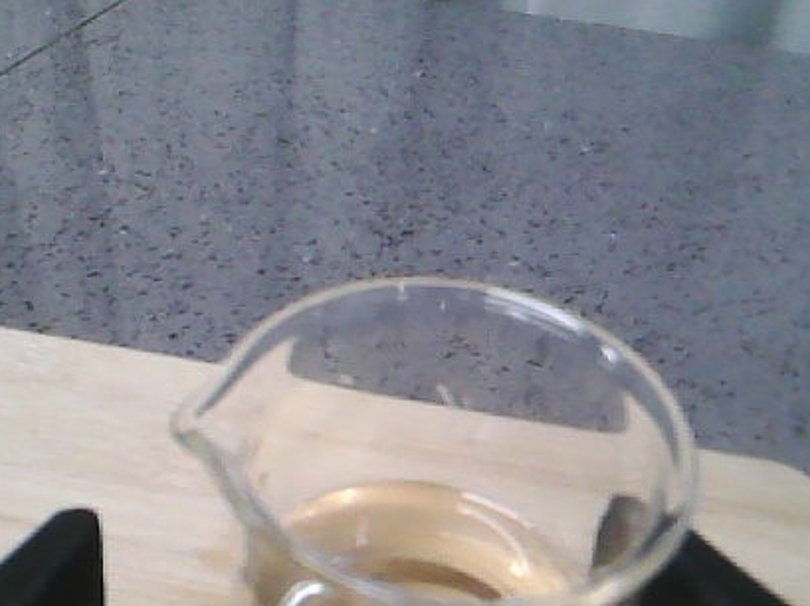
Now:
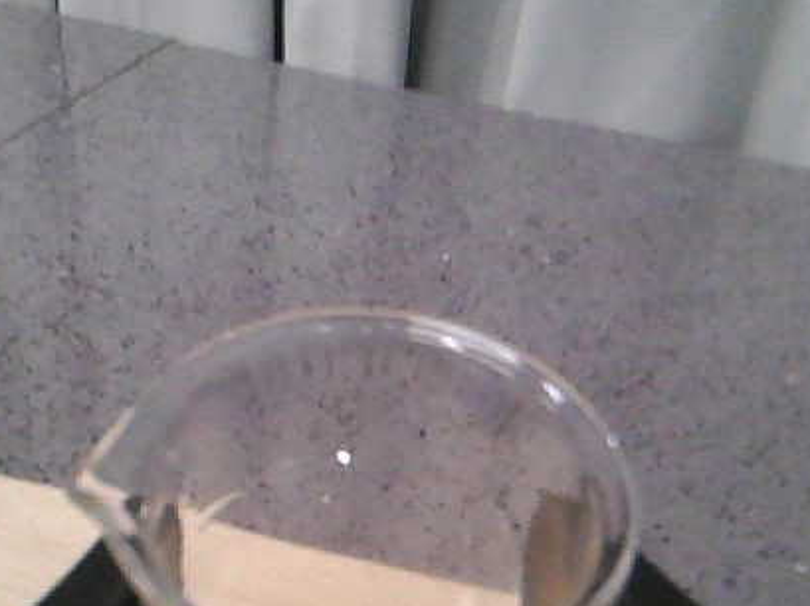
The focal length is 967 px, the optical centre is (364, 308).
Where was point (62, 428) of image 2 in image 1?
[121, 309]
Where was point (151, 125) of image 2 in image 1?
[175, 38]
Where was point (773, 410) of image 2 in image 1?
out of view
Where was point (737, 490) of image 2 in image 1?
[798, 348]
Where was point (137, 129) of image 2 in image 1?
[162, 42]
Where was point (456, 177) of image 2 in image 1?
[487, 77]
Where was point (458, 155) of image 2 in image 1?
[487, 57]
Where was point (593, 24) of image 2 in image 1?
out of view
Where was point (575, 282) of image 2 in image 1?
[617, 168]
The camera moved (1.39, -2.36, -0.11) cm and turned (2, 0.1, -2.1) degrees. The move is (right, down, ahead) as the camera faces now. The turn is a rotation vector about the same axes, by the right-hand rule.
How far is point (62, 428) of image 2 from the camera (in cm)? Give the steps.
Same point in image 1: (121, 309)
Lens distortion: small
With the camera's turn undone = (121, 309) rotated by (-2, -0.1, 2.1) degrees = (119, 334)
Disparity in y = 334 - 428 = -94 px
Pixels from centre = 334 - 308 = 26 px
Depth = (focal length * move down - pixels from centre * move ahead) / disparity = (967 * (-2.36) - 26 * (-0.11)) / (-94) = (-2282.12 - (-2.86)) / (-94) = -2279.26 / (-94) = 24.2 cm
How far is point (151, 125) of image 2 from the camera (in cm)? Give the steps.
Same point in image 1: (175, 38)
Lens distortion: small
With the camera's turn undone = (175, 38) rotated by (-2, -0.1, 2.1) degrees = (184, 67)
Disparity in y = 67 - 125 = -58 px
Pixels from centre = 67 - 308 = -241 px
Depth = (focal length * move down - pixels from centre * move ahead) / disparity = (967 * (-2.36) - (-241) * (-0.11)) / (-58) = (-2282.12 - 26.51) / (-58) = -2308.63 / (-58) = 39.8 cm
